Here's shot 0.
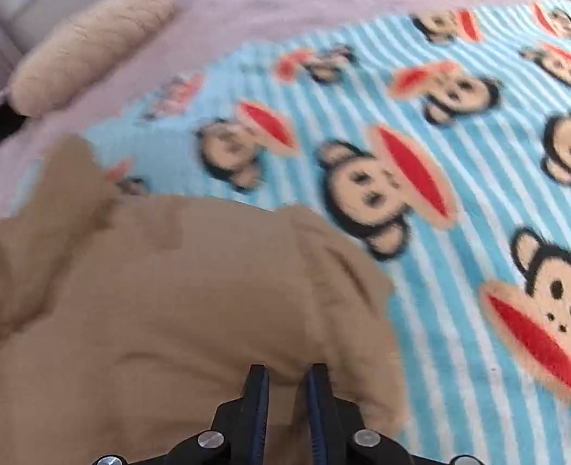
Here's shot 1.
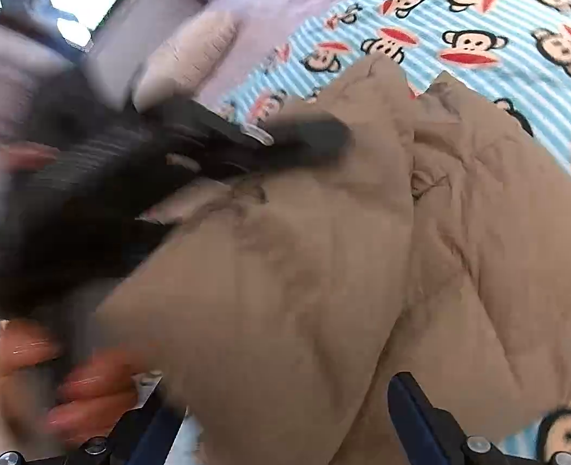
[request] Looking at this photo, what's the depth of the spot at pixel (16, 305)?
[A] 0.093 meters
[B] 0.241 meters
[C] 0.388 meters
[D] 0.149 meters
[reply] [A] 0.093 meters
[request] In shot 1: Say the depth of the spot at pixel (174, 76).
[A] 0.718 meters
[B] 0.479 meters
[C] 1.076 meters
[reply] [A] 0.718 meters
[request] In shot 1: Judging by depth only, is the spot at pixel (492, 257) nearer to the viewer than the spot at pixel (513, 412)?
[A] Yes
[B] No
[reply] [B] No
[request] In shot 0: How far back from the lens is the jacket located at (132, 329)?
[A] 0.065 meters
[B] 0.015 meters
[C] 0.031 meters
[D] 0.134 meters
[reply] [D] 0.134 meters
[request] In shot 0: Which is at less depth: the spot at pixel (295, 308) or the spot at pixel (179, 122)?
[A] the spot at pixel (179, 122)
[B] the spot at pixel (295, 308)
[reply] [B] the spot at pixel (295, 308)
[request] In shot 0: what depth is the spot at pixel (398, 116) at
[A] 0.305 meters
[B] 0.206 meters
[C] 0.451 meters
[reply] [B] 0.206 meters
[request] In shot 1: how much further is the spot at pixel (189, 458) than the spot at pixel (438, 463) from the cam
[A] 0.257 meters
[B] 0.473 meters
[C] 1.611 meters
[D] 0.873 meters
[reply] [A] 0.257 meters
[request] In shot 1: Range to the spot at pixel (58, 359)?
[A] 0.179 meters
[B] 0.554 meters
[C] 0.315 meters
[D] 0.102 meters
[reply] [D] 0.102 meters
